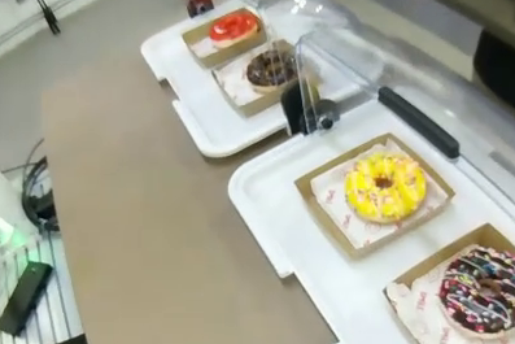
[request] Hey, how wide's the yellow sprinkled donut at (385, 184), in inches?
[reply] 3.7
